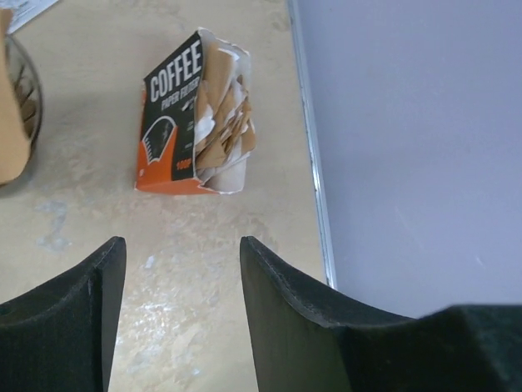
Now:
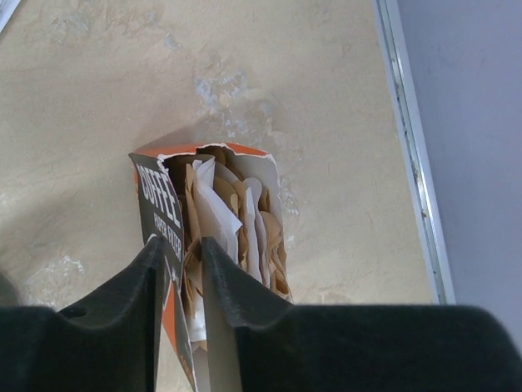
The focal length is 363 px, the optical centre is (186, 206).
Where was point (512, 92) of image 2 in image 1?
[360, 103]
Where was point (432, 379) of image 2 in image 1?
on the gripper
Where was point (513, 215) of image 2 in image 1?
[363, 180]
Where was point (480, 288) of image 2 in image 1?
[348, 243]
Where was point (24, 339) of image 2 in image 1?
on the gripper
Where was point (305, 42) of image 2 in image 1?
[256, 54]
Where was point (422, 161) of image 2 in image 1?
[315, 149]
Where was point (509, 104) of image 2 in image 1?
[360, 110]
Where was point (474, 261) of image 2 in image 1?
[344, 223]
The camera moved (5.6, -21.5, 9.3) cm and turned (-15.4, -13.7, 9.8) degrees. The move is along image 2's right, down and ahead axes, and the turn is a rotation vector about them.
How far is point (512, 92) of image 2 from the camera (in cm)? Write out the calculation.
In image 1: (360, 103)
Lens distortion: small
Without the rotation = (360, 103) rotated by (15.4, 13.7, -9.8) degrees = (485, -94)
Parallax in y = -94 - 92 = -186 px
Pixels from centre = -94 - 206 = -300 px
Depth = (focal length · move down - pixels from centre · move ahead) / parallax = (363 · (-21.5) - (-300) · 9.3) / (-186) = (-7804.5 - (-2790)) / (-186) = -5014.5 / (-186) = 27.0 cm
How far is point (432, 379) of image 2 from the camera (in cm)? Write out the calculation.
In image 1: it moves with the camera, so can't triangulate
Depth ≈ 3.0 cm
